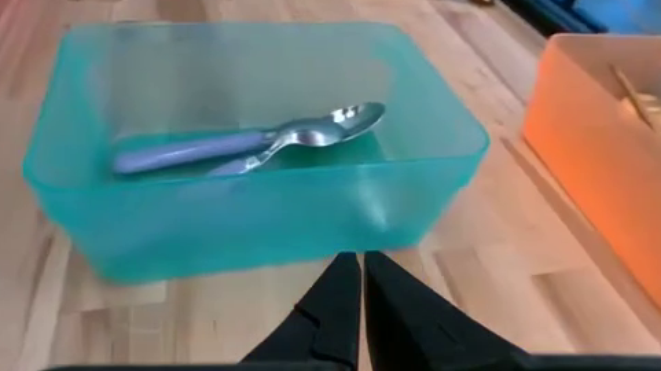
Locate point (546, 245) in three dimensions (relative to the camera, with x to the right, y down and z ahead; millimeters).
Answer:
(120, 33, 250)

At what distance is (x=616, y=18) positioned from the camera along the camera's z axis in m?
2.988

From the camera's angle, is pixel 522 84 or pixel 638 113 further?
pixel 522 84

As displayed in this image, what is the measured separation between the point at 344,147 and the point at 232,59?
85 millimetres

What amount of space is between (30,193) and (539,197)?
0.291 meters

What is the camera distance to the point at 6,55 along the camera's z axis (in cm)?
31.4

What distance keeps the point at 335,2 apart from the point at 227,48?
0.237 meters

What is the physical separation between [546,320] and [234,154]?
0.189 metres

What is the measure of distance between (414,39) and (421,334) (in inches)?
15.51

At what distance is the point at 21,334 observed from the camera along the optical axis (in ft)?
0.572

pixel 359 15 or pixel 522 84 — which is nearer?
pixel 522 84

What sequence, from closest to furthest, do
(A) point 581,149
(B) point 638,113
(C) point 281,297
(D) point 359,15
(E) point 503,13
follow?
(C) point 281,297, (A) point 581,149, (B) point 638,113, (D) point 359,15, (E) point 503,13

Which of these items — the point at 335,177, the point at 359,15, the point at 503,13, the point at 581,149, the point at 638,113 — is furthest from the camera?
the point at 503,13

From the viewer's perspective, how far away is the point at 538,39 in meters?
0.454

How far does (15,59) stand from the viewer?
1.027 feet

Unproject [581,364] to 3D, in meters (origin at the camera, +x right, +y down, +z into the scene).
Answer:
(0.020, 0.014, 0.036)

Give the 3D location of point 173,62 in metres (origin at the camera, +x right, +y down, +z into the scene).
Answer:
(-0.089, -0.070, 0.252)

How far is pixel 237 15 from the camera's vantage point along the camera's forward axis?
0.409 m

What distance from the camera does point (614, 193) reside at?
24.1 centimetres

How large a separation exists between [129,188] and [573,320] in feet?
0.684

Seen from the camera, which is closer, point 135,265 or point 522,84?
point 135,265

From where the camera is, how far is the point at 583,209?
26.8 centimetres

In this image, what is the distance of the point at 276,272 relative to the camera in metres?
0.213
